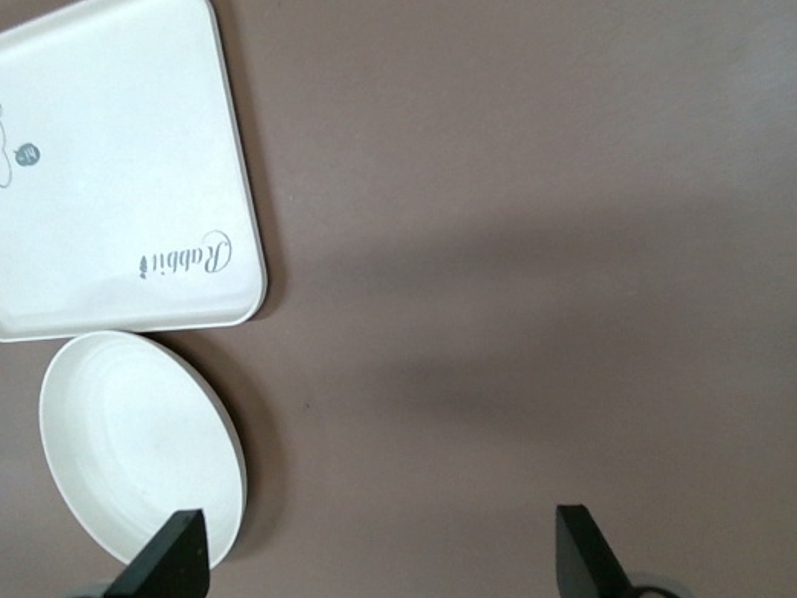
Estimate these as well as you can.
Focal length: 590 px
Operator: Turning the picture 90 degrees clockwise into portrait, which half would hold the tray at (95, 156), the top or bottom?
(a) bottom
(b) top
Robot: b
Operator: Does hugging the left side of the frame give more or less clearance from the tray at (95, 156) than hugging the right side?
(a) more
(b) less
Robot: b
